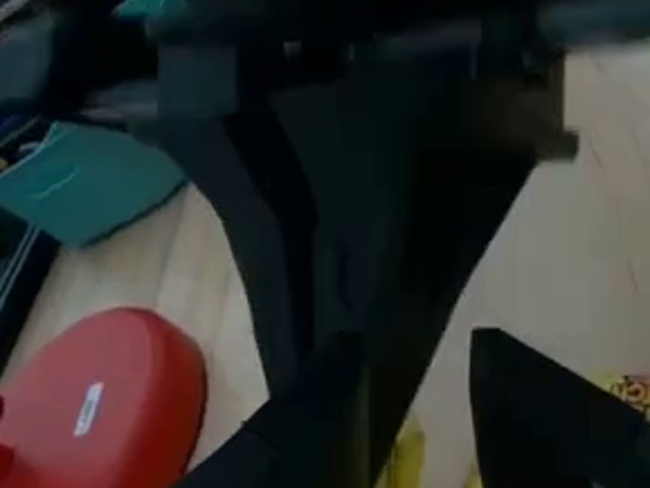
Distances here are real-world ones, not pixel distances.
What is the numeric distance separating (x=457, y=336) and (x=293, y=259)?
5.63 inches

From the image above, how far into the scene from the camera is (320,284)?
0.13 metres

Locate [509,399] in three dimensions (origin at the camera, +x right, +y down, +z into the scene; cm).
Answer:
(2.1, 1.8, 8.3)

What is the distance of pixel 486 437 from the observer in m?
0.09

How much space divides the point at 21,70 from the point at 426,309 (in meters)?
0.10

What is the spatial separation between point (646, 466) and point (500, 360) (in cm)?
2.9

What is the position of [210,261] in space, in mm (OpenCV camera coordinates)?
(-62, 10, 398)

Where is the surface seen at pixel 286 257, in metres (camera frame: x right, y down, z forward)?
(-0.007, 0.002, 0.128)

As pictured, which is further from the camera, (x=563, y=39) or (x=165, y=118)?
(x=165, y=118)

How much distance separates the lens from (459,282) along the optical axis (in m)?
0.14

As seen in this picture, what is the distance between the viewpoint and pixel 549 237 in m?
0.26

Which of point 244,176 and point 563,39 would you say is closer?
point 563,39

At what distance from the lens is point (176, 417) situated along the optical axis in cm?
30.3

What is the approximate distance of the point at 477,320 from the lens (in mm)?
258

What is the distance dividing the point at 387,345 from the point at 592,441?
5.7cm

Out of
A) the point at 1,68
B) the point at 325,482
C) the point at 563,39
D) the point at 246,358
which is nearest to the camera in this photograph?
the point at 325,482

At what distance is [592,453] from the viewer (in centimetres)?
6.7

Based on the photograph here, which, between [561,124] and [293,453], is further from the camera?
[561,124]

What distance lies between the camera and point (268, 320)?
132 mm

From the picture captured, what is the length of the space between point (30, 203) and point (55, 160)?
0.04 m

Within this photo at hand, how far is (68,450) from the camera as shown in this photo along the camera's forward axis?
0.31 m

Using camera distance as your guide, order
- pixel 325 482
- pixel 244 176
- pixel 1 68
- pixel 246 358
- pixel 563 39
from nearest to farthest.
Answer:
pixel 325 482, pixel 563 39, pixel 244 176, pixel 1 68, pixel 246 358

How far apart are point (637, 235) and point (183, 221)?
0.932 ft
